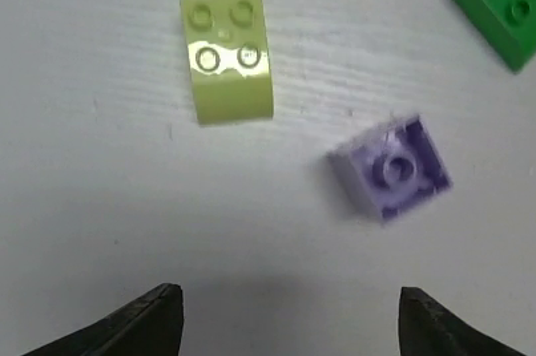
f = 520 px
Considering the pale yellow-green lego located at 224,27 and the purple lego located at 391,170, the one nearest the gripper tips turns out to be the purple lego.
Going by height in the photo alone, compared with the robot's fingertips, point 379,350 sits lower.
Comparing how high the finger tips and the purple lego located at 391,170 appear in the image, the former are lower.
